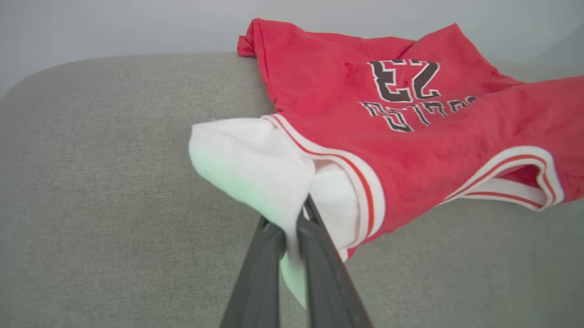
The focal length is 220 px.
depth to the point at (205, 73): 10.8 in
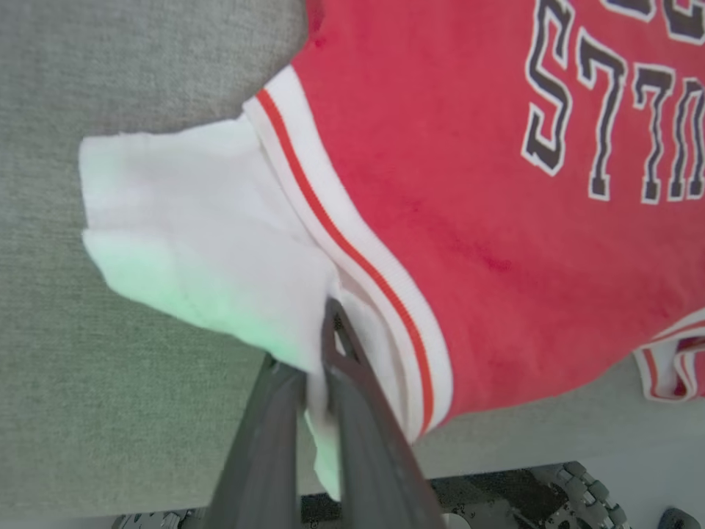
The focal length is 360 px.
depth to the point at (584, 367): 6.7 in
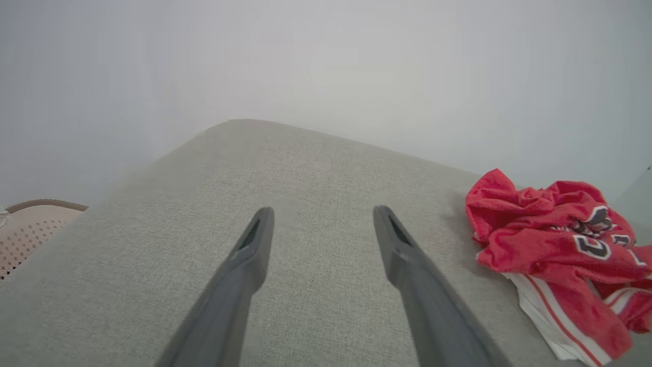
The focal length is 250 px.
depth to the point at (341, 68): 22.2 in
